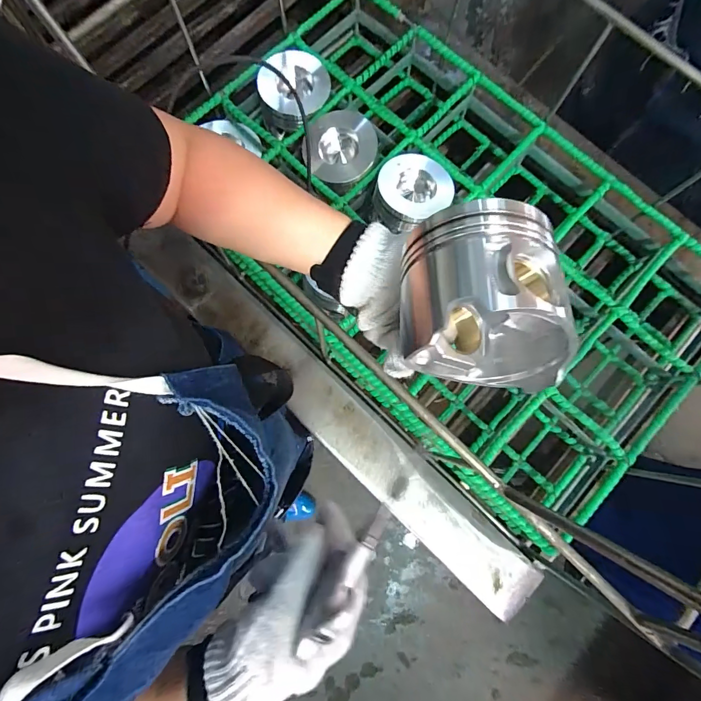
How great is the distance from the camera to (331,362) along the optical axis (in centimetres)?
61.4

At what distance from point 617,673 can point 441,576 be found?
1.626 ft

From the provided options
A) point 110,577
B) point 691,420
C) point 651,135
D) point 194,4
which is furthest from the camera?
point 691,420

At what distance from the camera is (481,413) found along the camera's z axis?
61.8cm

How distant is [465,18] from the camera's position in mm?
1121

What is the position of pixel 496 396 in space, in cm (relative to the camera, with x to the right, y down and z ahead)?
(23.1, 7.3, 61.7)

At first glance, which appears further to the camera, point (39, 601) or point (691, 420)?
point (691, 420)

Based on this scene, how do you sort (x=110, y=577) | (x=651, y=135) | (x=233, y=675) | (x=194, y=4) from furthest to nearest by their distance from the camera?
(x=194, y=4) > (x=651, y=135) > (x=233, y=675) > (x=110, y=577)

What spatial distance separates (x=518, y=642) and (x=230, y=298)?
4.288 ft

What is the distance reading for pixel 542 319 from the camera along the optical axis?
230 mm

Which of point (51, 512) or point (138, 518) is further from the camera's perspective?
point (138, 518)

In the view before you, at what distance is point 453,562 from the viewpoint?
546 mm

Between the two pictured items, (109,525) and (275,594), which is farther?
(275,594)

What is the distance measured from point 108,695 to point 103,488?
0.331 feet

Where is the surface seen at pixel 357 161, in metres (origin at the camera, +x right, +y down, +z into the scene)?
(0.011, -0.296, 0.610)

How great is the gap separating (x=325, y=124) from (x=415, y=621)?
1.335 meters

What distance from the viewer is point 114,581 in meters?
0.200

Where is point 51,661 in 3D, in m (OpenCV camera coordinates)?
(-0.128, 0.133, 0.166)

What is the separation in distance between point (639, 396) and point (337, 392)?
1.549 ft

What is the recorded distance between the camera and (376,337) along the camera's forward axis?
14.10 inches

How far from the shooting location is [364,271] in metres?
0.331

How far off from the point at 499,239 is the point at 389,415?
408 millimetres

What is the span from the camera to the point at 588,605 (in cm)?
113.2
